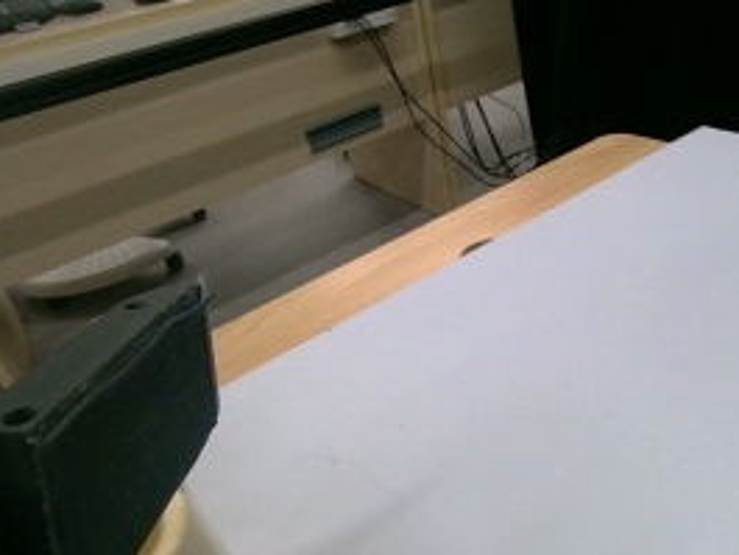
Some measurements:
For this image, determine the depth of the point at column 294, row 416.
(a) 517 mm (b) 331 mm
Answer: b
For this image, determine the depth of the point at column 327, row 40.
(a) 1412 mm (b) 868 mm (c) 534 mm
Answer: a
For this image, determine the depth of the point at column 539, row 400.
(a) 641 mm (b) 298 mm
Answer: b
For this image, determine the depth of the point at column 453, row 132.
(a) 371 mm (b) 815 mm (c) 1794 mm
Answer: c
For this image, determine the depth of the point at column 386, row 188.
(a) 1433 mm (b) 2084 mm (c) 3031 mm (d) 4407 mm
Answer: b
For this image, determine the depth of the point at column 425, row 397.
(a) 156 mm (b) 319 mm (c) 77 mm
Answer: b
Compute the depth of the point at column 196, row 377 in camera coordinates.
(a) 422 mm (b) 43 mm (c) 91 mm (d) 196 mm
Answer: c
